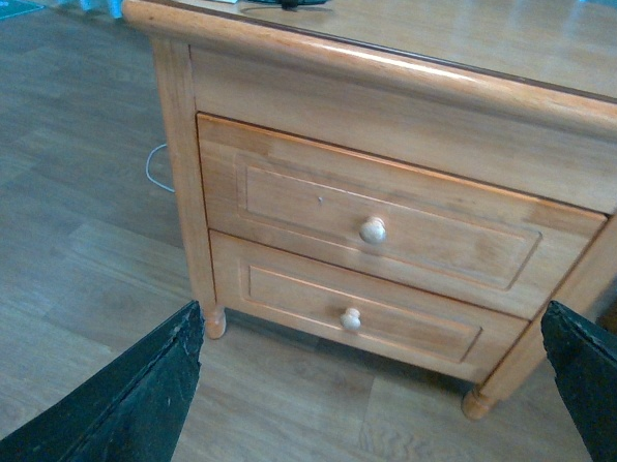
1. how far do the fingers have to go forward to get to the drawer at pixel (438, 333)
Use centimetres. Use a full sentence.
Measured along the approach axis, the fingertips are short of the drawer at pixel (438, 333) by 27.8 centimetres.
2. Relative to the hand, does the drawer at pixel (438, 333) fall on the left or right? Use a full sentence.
With the gripper as reference, the drawer at pixel (438, 333) sits to the right.
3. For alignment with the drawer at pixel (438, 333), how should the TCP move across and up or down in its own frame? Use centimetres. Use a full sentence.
The in-plane displacement from the gripper axis to the drawer at pixel (438, 333) amounts to 11.7 centimetres right and 29.1 centimetres down.
